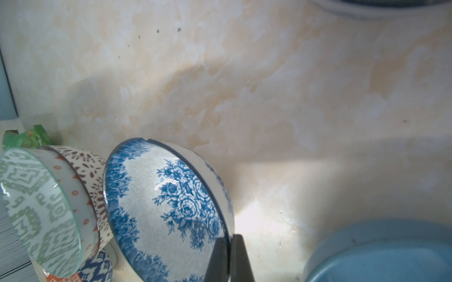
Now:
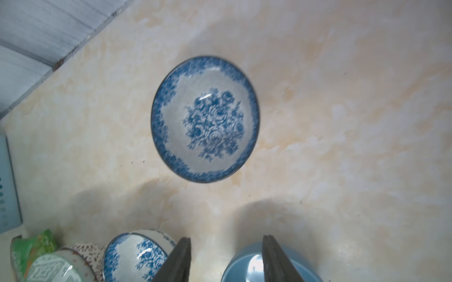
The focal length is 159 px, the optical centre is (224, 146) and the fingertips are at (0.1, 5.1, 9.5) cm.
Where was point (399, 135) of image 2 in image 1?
out of view
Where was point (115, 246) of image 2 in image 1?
[123, 160]
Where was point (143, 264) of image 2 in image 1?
[163, 199]
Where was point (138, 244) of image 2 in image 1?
[159, 170]
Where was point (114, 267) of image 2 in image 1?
[121, 192]
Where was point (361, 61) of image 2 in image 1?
out of view
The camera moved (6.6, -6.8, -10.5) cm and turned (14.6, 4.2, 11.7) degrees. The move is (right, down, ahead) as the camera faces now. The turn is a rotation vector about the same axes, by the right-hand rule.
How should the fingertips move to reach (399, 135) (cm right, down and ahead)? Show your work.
Match in image 1: out of view, so can't triangulate
Estimated depth: about 15.9 cm
Right of the camera: about 17.7 cm
Down from the camera: about -1.2 cm
From the fingertips = (right, down, depth) - fingertips = (17.7, -1.2, 15.9) - (0.1, 5.1, 9.5) = (17.6, -6.3, 6.4) cm
Would closing now pinch that exact spot? no
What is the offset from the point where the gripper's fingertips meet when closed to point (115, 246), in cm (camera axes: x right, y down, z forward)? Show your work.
Match in image 1: (123, 160)
Lens distortion: small, but non-square pixels can throw off triangulation
Estimated depth: about 19.8 cm
Right of the camera: about -13.6 cm
Down from the camera: about 11.6 cm
From the fingertips = (right, down, depth) - fingertips = (-13.6, 11.6, 19.8) - (0.1, 5.1, 9.5) = (-13.7, 6.5, 10.3) cm
Would closing now pinch that exact spot? no
